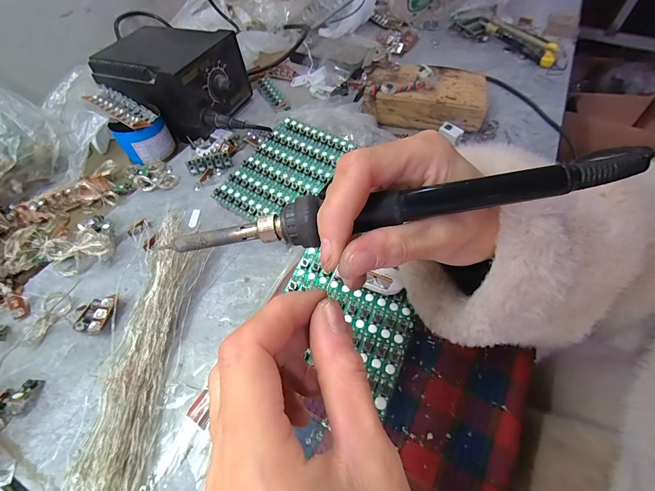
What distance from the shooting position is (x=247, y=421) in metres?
0.086

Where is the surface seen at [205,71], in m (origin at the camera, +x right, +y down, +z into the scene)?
(-0.137, -0.196, 0.360)

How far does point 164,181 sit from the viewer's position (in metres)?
0.346

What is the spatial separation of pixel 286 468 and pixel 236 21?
72.2 cm

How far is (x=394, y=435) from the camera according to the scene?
0.214 meters

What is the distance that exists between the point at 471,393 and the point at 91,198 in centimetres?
38.7

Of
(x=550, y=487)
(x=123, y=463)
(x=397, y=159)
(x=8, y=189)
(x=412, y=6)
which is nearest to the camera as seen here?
(x=397, y=159)

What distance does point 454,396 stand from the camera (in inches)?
8.96

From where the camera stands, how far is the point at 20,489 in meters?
0.199

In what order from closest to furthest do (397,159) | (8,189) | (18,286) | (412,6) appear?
(397,159) → (18,286) → (8,189) → (412,6)

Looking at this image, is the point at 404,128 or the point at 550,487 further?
the point at 404,128

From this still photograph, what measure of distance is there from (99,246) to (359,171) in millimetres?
262

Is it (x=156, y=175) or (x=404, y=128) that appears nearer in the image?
(x=156, y=175)

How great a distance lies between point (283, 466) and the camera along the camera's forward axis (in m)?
0.080

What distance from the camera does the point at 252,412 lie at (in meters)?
0.086

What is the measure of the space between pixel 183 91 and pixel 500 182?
1.109 ft

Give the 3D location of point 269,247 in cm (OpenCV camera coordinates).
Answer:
(-5.5, 0.2, 30.4)

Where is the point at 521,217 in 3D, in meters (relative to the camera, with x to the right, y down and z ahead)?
(0.088, -0.013, 0.144)

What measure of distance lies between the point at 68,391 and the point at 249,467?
0.769 ft

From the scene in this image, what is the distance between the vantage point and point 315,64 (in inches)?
18.98

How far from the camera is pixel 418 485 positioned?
0.200 meters

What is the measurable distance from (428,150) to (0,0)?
1.745 feet

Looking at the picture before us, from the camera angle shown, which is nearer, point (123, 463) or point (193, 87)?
point (123, 463)
